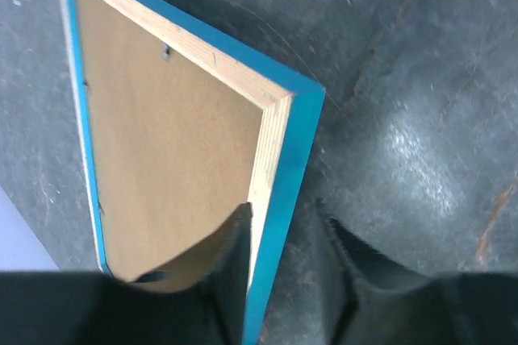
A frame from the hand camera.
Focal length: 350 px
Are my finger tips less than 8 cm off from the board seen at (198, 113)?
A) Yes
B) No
B

